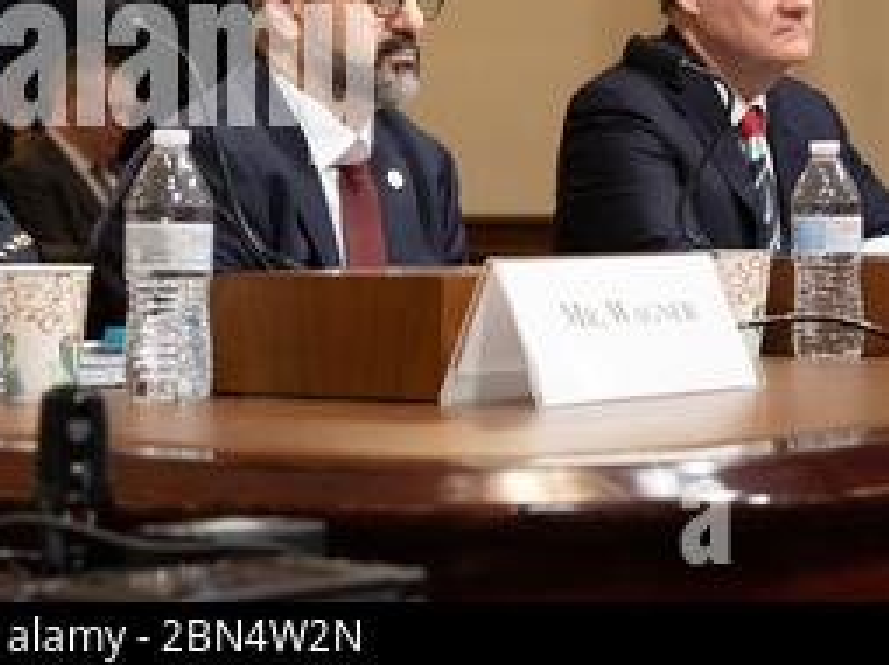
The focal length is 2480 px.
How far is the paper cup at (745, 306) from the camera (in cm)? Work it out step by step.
Edges: (754, 249), (754, 357)
Physical size parallel to the image plane ≈ 11.0 cm
Apparent size = 357 - 249 = 108 px
Distance = focal length · physical size / apparent size = 2480 · 11.0 / 108 = 252.6 cm
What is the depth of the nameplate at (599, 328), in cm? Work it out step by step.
Edges: (447, 369), (759, 359)
Physical size parallel to the image plane ≈ 23.9 cm
Apparent size = √((759 - 447)² + (369 - 359)²) = 312 px
Distance = focal length · physical size / apparent size = 2480 · 23.9 / 312 = 190.0 cm
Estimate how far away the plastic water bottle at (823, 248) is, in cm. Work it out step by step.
Edges: (828, 139), (828, 358)
Physical size parallel to the image plane ≈ 24.9 cm
Apparent size = 358 - 139 = 219 px
Distance = focal length · physical size / apparent size = 2480 · 24.9 / 219 = 282.0 cm
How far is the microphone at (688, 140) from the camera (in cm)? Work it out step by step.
Edges: (660, 33), (692, 249)
Physical size parallel to the image plane ≈ 32.5 cm
Apparent size = √((692 - 660)² + (249 - 33)²) = 218 px
Distance = focal length · physical size / apparent size = 2480 · 32.5 / 218 = 369.7 cm
